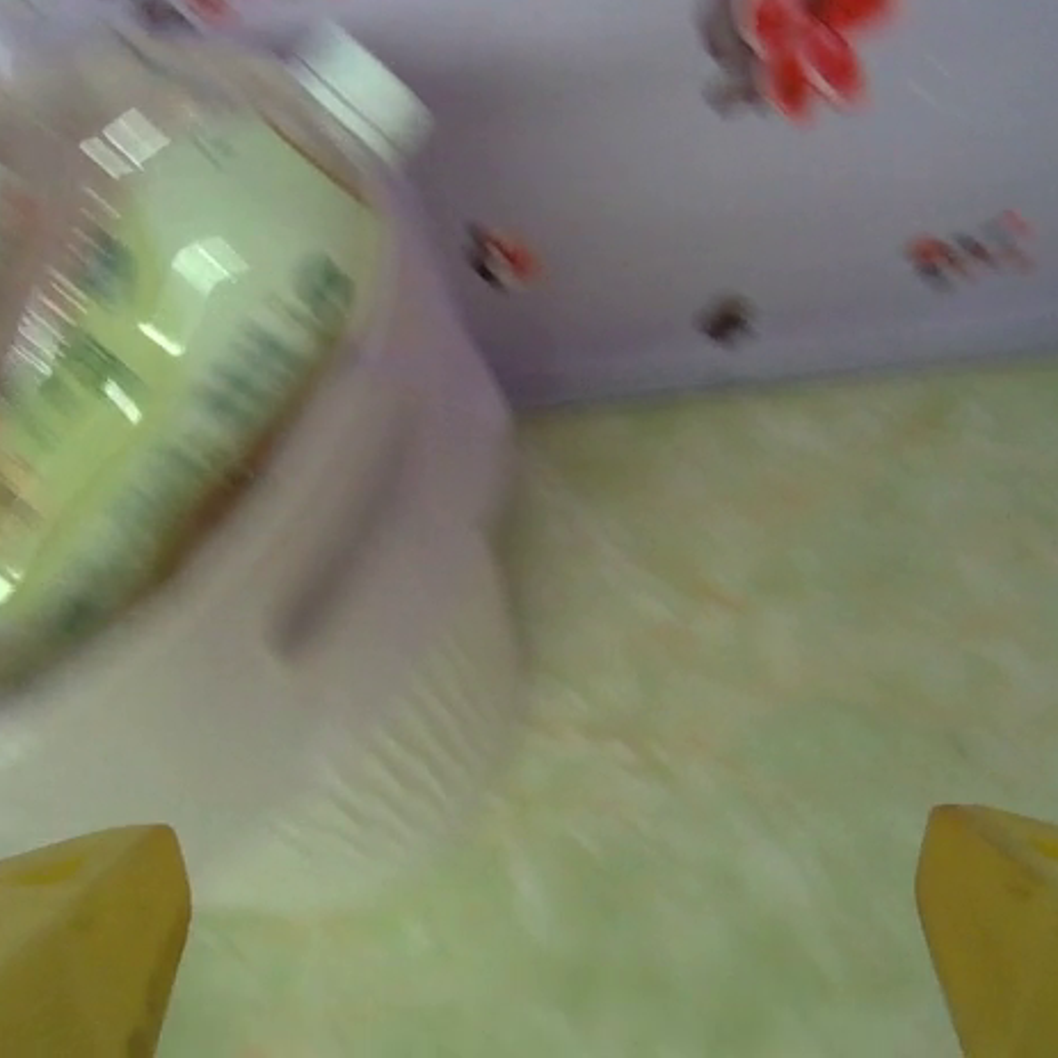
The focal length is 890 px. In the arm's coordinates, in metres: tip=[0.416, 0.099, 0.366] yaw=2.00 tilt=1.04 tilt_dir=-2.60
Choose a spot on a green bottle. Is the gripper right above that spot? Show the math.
Green bottle: pixel (117, 419)
Spot straight below the gripper: (703, 1044)
Error right in the image ≈ -0.119 m
Error up in the image ≈ 0.125 m
Image right, in the arm's axes = (cos(yaw), sin(yaw)) = (cos(2.00), sin(2.00)) = (-0.416, 0.909)
Image up, in the arm's axes = (-sin(yaw), cos(yaw)) = (-0.909, -0.416)
Move = error right × image right + error up × image up = -0.119 × (-0.416, 0.909) + 0.125 × (-0.909, -0.416) = (-0.064, -0.160) m
Target = tip + move = (0.416, 0.099) + (-0.064, -0.160) = (0.352, -0.061) m
Distance to move = √((-0.064)² + (-0.160)²) = 0.172 m
Lined up (within 0.02 m)? 0.172 ≥ 0.02, so no
